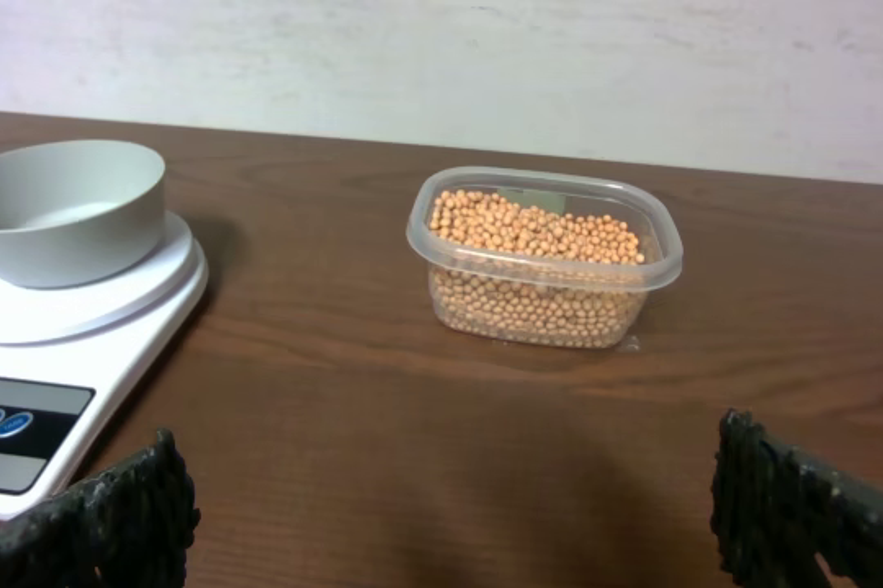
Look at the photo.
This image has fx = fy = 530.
Prompt: Would shoving the scale at column 40, row 356 leftward bring it closer to the middle of the picture?
Response: no

Prompt: If the robot turns its camera a little to the left, does the empty-looking bowl at column 49, row 209 move toward the middle of the view?
Response: yes

Prompt: Were the photo reflected across its vertical midline, where would the scale at column 40, row 356 end up, right or left?
Response: right

Prompt: To centre the empty-looking bowl at column 49, row 209 in a zoomed-in view, which direction should the image itself be dragged, right or left?
Response: right

